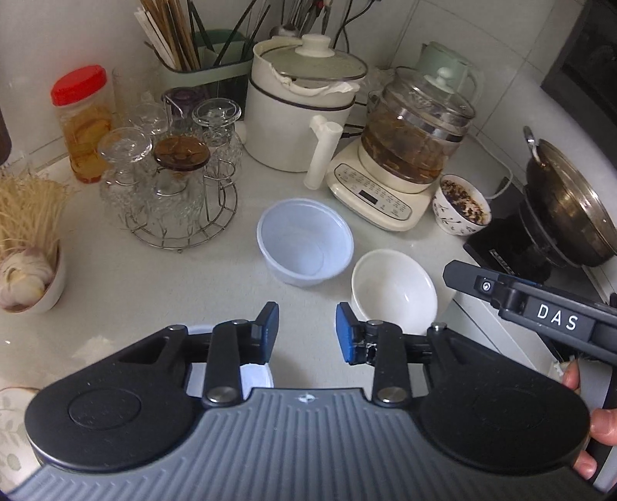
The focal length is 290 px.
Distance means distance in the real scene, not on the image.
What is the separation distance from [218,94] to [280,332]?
0.389m

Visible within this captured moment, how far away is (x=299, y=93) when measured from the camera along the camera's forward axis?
0.346 meters

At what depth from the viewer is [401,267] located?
374 millimetres

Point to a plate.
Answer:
[12, 424]

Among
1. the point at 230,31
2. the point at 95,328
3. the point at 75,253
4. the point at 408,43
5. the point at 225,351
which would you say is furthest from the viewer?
the point at 408,43

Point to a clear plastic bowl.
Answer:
(304, 240)

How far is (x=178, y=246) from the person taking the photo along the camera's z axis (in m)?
0.345

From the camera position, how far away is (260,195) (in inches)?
16.93

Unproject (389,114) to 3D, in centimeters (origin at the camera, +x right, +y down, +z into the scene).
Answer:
(12.1, -19.1, 39.3)

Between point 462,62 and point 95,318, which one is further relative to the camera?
point 462,62

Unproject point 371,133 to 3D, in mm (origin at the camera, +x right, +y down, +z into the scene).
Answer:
(102, -175, 437)

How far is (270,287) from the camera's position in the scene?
0.350 meters

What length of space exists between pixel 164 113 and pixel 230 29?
268 mm

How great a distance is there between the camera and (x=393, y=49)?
81.3 cm

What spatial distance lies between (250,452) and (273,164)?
1.481ft

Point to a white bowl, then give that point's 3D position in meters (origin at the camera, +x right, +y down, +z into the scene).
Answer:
[393,289], at (0.117, 0.066, 0.385)

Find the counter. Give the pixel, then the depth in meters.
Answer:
[154,278], 0.313 meters

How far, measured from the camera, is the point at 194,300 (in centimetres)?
31.3

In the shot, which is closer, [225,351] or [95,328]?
[225,351]

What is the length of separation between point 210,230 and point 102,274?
6.24 inches

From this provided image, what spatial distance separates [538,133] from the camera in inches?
24.99
